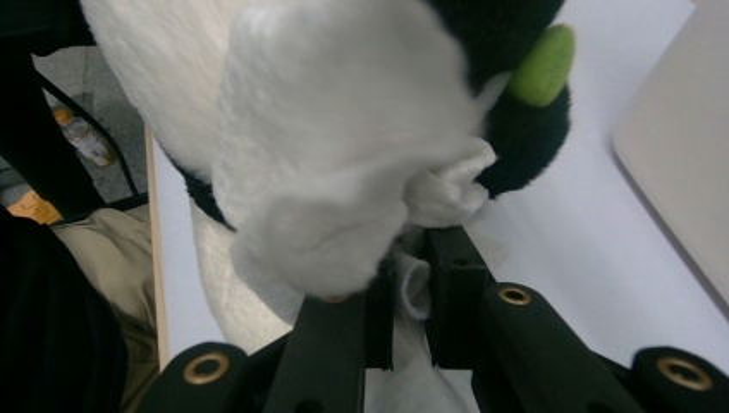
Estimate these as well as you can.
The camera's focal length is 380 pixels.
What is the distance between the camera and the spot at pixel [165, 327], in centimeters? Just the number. 22.5
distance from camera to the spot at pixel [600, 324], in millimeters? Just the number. 209
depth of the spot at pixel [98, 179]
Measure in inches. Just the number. 44.4
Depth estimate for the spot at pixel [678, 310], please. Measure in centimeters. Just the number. 21.1
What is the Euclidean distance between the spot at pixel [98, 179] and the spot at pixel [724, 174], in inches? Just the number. 53.8
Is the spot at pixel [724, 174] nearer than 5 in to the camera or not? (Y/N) N
